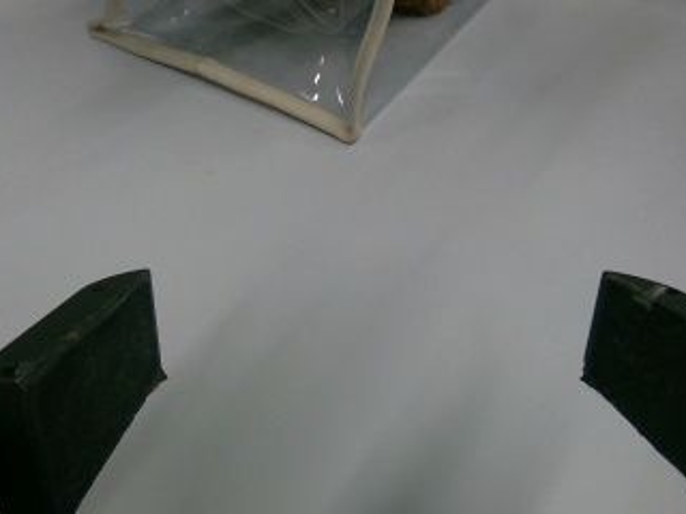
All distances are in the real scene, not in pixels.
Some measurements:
distance the spot at (376, 476) to the spot at (408, 403): 3 centimetres.
distance the spot at (414, 461) to the spot at (179, 341): 10 centimetres.
distance the spot at (110, 43) to the spot at (157, 191): 15 centimetres.
